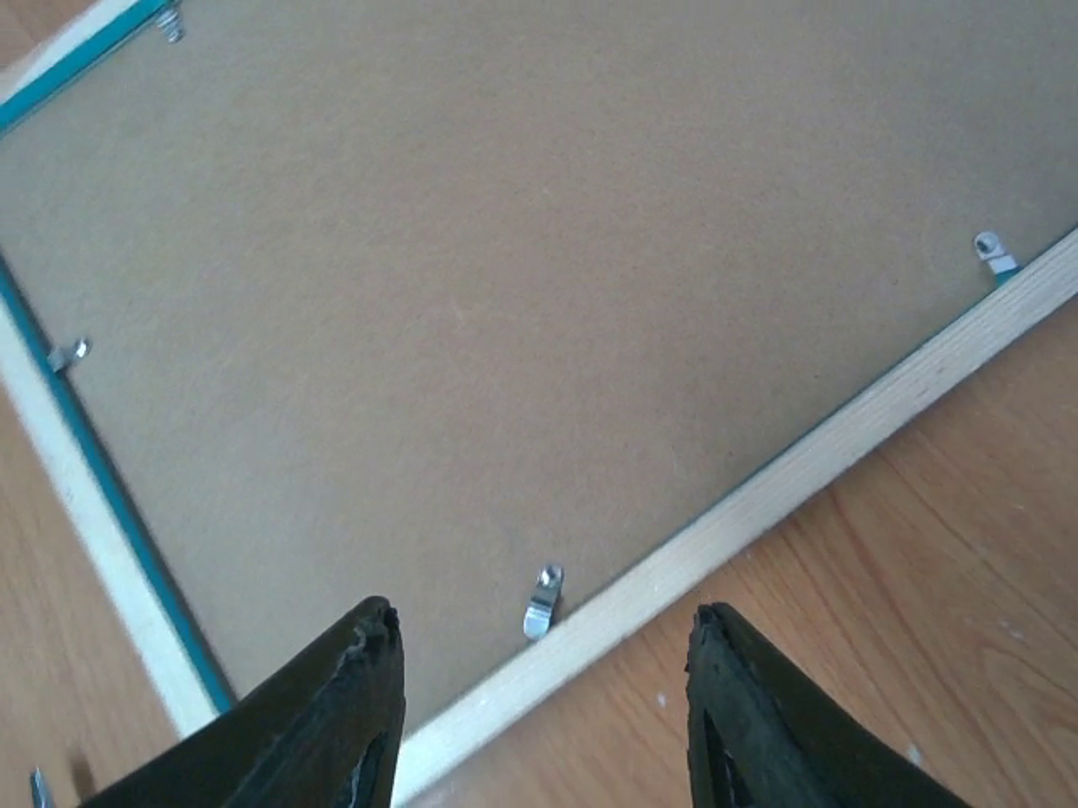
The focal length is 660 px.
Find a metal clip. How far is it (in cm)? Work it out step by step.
Position in the image: (548, 584)
Endpoints: (532, 639), (553, 565)
Size in pixels = sqrt((553 - 532)^2 + (639 - 565)^2) = 77 px
Real size: about 2.5 cm
Distance = focal length * real size / size in pixels = 660 * 2.5 / 77 = 21.4 cm
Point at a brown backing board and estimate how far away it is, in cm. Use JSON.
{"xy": [458, 290], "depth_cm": 24.8}
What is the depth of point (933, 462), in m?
0.21
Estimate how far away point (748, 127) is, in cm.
24.2
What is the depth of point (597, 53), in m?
0.26
